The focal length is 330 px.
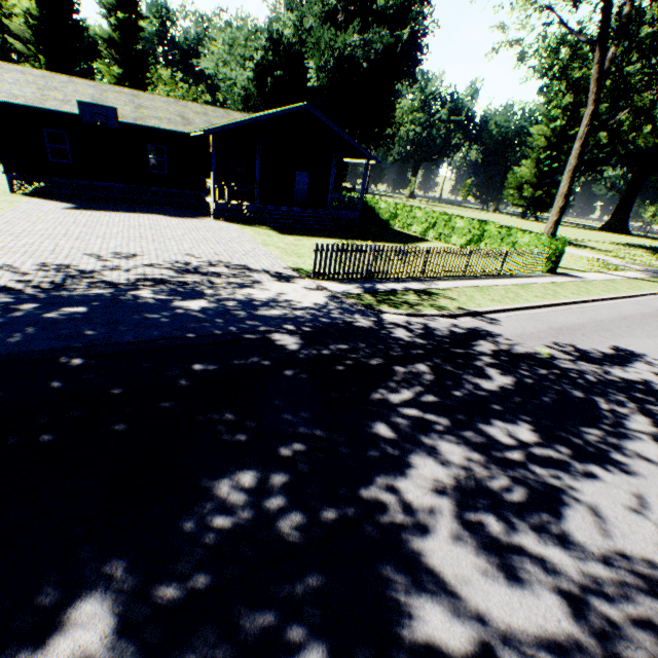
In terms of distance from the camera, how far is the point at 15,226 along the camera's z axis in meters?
12.6

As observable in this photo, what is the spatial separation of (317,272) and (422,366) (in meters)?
5.60

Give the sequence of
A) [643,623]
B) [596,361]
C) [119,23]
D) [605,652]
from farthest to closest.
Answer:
[119,23] > [596,361] > [643,623] > [605,652]

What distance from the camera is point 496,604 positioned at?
3.05 m

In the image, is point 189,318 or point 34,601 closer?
point 34,601

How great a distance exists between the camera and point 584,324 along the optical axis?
10.9 meters

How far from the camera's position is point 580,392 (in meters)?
6.80

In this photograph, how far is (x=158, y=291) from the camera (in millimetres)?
8633

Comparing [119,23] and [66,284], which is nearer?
[66,284]

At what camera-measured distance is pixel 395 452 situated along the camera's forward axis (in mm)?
4586

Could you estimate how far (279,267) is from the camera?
1220cm

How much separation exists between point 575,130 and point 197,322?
76.0 m

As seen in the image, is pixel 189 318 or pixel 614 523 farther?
pixel 189 318

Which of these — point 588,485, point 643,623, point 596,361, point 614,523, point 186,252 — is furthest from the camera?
point 186,252

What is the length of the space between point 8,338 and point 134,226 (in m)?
11.1

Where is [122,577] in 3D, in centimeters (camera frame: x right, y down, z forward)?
(-179, 216, 286)

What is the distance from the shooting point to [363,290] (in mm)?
10742

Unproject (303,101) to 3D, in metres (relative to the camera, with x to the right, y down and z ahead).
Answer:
(-2.62, -23.69, 34.22)

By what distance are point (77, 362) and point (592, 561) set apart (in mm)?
7538

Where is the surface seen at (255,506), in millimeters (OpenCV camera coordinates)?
(-806, 1945, 3607)

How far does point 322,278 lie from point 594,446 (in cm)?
838

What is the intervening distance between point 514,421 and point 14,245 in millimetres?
14780

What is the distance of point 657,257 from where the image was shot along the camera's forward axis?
33281 millimetres
